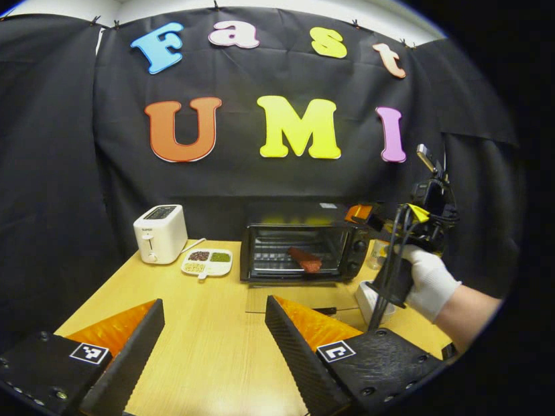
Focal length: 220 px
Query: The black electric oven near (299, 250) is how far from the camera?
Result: 62.1 centimeters
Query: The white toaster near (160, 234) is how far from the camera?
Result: 52.4 centimeters
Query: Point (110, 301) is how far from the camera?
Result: 34.7 centimeters
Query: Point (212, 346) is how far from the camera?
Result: 30.9 centimeters
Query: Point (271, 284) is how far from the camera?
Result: 53.3 centimeters
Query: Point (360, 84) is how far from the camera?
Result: 75.2 centimeters
